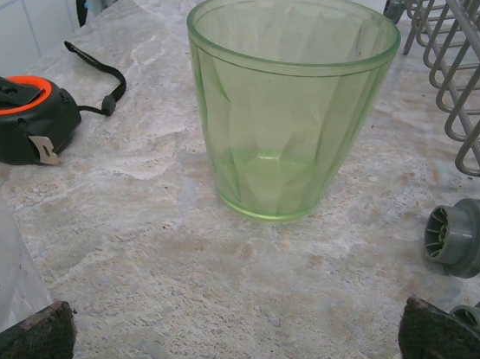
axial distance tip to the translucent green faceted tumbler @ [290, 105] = 53 mm.
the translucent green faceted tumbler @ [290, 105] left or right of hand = Right.
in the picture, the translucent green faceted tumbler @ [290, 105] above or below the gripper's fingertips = Above.
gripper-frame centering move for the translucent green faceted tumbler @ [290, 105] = 19 mm right, 48 mm up.
